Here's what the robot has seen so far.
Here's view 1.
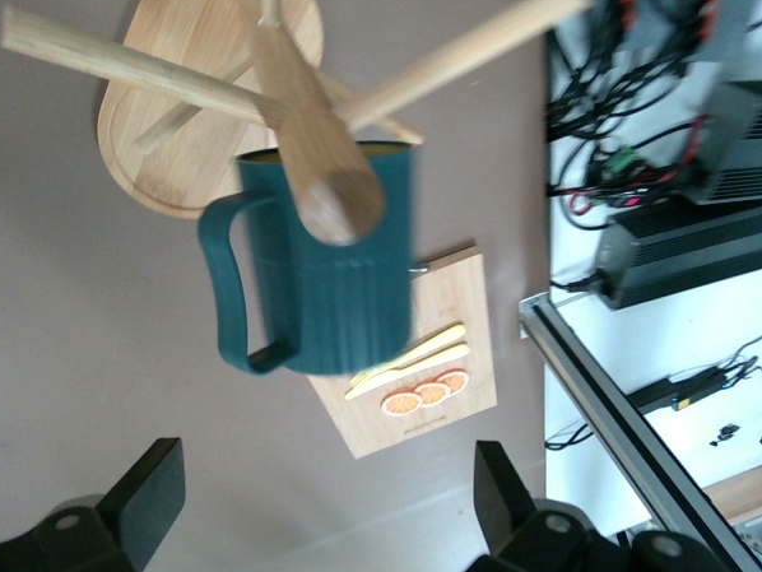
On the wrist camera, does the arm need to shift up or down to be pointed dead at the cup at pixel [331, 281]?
up
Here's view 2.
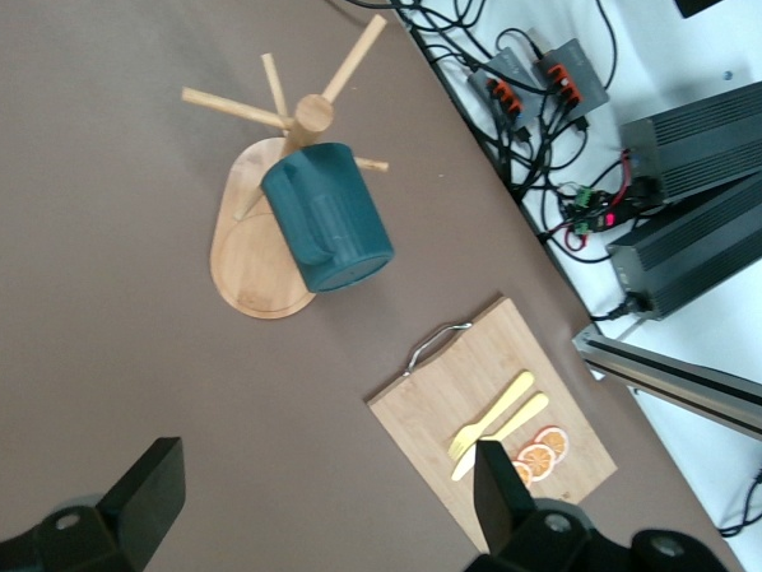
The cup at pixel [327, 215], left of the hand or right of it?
left
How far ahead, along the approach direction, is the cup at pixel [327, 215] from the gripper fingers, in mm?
201 mm
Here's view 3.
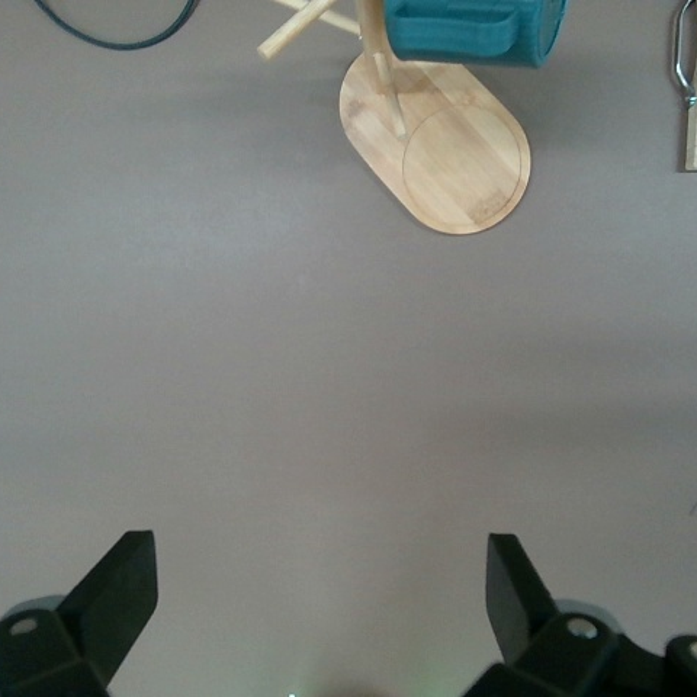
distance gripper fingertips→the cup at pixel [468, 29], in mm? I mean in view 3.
308 mm
